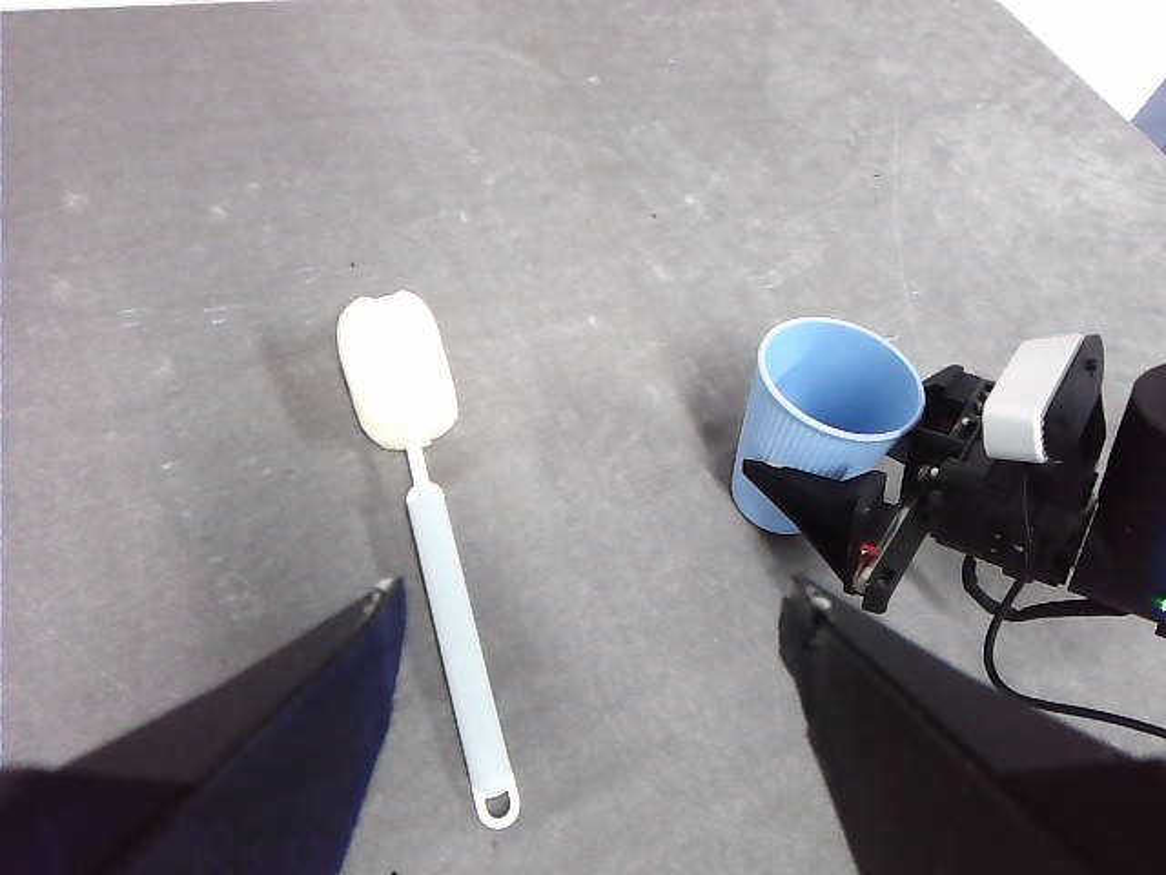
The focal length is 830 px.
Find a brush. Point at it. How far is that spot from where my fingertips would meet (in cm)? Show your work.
Where the fingertips would meet: at (596, 605), depth ~ 13.3 cm
Brush: at (436, 564), depth ~ 40.7 cm
Ahead = object depth - fingertip depth = 40.7 - 13.3 = 27.4 cm
Right of the fingertips ~ -7.9 cm
Down from the fingertips ~ 3.5 cm
Straight-line distance = sqrt(ahead**2 + right**2 + down**2) = sqrt(27.4**2 + (-7.9)**2 + 3.5**2) = 28.7 cm
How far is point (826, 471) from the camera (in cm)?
41.7
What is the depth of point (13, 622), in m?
0.37
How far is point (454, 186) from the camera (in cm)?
60.5
